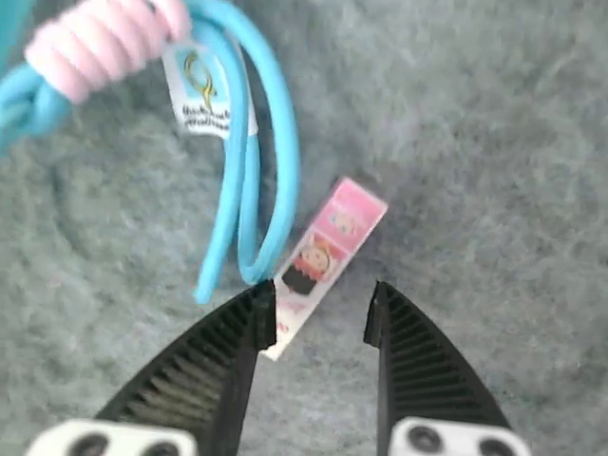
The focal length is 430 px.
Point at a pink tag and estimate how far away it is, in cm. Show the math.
Position in the image: (351, 213)
Edges: (291, 255), (333, 284)
Size in pixels = √((333 − 291)² + (284 − 255)²) = 51 px
Actual size ≈ 1.5 cm
Depth = focal length × actual size ÷ size in pixels = 430 × 1.5 ÷ 51 = 12.6 cm
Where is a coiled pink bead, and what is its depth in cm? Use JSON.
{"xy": [104, 40], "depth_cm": 9.7}
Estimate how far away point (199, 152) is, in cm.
13.7
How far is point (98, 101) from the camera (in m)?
0.136
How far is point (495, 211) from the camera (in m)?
0.139
